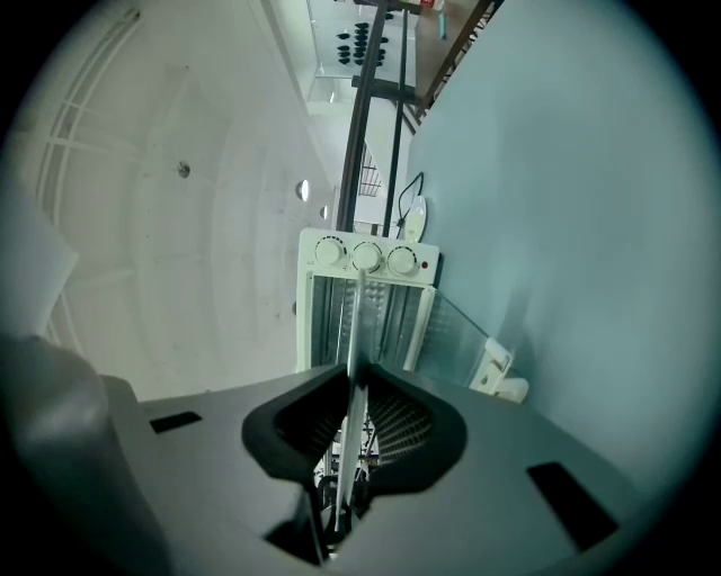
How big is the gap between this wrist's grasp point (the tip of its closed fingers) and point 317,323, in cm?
25.9

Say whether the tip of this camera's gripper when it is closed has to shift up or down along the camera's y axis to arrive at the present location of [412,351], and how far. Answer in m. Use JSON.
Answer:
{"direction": "down", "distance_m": 0.084}

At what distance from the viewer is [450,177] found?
0.290m

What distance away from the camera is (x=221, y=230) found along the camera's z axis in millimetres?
2465

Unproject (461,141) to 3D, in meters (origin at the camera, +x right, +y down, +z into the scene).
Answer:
(0.189, -0.276, 0.236)

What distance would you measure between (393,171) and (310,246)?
0.690 m

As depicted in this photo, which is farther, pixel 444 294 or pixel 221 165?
pixel 221 165

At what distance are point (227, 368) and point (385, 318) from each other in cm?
388.2

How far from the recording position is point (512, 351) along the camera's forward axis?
0.138 metres

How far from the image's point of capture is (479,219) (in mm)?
210

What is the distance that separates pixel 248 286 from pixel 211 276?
39.42 inches

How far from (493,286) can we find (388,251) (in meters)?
0.167

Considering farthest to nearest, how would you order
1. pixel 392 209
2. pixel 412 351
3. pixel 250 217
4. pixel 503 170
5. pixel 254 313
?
pixel 254 313
pixel 250 217
pixel 392 209
pixel 412 351
pixel 503 170

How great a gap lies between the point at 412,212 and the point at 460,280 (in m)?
0.294

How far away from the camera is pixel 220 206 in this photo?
2.301 meters

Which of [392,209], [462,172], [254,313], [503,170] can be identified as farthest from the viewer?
[254,313]

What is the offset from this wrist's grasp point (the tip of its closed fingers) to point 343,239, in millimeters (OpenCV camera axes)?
(-24, -130, 164)

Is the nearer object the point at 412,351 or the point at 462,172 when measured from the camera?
the point at 462,172

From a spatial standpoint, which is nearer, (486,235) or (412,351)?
(486,235)

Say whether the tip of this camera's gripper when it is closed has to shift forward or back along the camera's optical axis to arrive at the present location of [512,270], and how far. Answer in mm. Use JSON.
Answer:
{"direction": "forward", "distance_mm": 44}

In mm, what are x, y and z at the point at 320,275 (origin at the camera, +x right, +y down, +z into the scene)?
(-72, -18, 287)

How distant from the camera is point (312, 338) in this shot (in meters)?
0.332

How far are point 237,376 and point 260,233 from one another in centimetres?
315.9

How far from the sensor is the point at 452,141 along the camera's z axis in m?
0.268

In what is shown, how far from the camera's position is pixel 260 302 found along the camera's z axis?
3819 millimetres

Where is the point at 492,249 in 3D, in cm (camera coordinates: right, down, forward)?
(16.6, -4.6, 18.2)

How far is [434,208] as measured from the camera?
1.180ft
